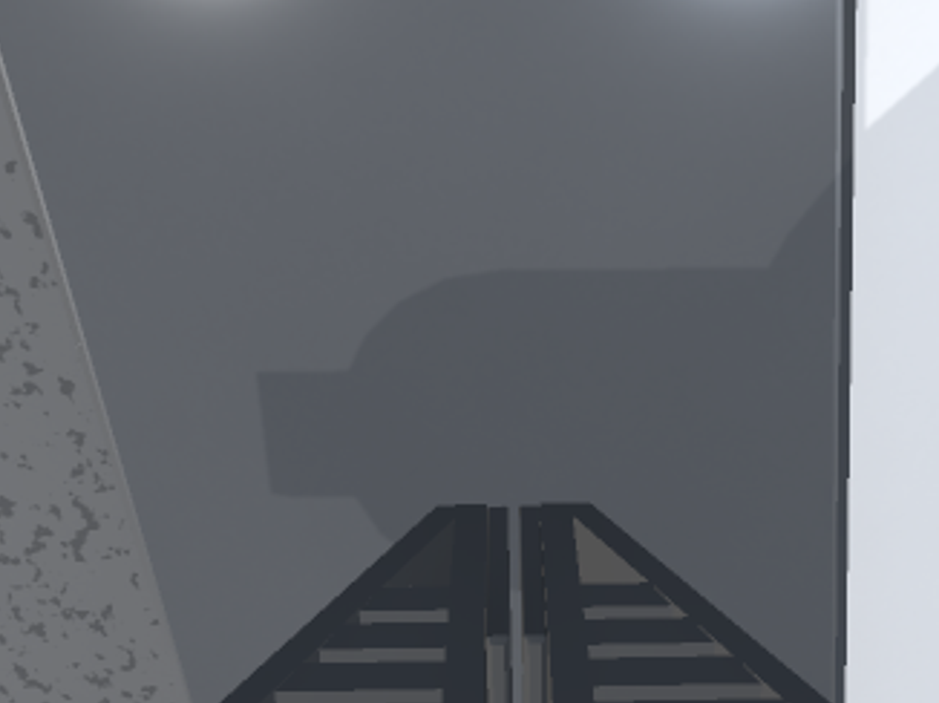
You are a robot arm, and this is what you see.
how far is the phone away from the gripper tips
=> 4.5 cm
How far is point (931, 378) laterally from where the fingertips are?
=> Right by 4.5 cm
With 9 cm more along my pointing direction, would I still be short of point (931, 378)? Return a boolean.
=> False
